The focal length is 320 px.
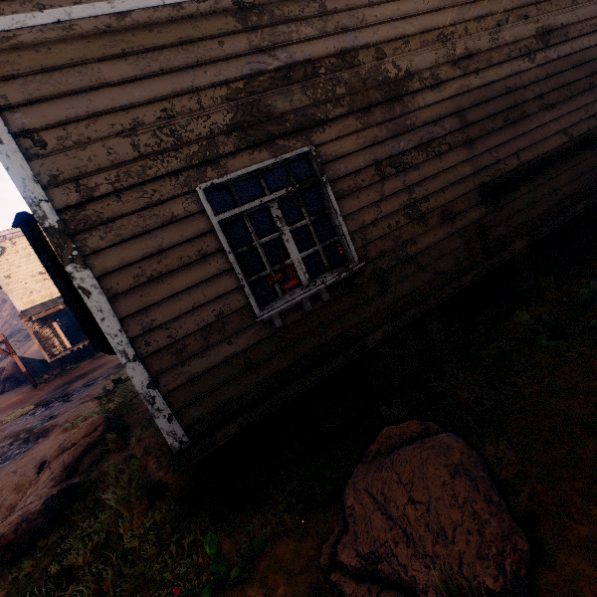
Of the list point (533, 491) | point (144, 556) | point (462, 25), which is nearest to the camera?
point (533, 491)

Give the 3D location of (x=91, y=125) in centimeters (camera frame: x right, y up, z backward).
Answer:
(-185, 154, -282)

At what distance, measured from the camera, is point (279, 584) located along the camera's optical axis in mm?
2730

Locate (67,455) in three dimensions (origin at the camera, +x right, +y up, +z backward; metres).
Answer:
(-4.58, -3.09, -6.45)

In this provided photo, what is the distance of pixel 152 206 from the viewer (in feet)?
10.0

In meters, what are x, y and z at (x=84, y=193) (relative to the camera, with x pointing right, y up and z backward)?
(-1.91, 0.94, -2.83)

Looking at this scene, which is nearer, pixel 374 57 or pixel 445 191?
pixel 374 57

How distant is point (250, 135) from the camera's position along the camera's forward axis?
3.32 meters

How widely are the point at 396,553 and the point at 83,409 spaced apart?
425 inches

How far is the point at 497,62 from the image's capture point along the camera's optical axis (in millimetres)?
4500

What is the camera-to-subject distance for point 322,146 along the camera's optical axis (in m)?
3.64

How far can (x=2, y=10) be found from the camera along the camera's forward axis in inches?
100.0

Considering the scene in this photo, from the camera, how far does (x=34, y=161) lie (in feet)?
8.81

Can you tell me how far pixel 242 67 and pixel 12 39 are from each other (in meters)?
1.90

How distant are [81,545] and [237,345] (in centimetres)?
343

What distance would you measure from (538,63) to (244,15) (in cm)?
466

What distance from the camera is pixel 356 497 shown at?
2.99 metres

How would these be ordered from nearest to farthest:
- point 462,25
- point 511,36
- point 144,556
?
point 144,556 → point 462,25 → point 511,36

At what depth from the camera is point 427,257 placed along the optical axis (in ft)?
14.1

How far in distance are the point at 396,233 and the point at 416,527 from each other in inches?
121

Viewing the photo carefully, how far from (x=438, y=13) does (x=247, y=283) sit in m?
4.37

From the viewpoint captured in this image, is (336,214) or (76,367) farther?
(76,367)

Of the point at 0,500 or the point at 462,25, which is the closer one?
the point at 462,25
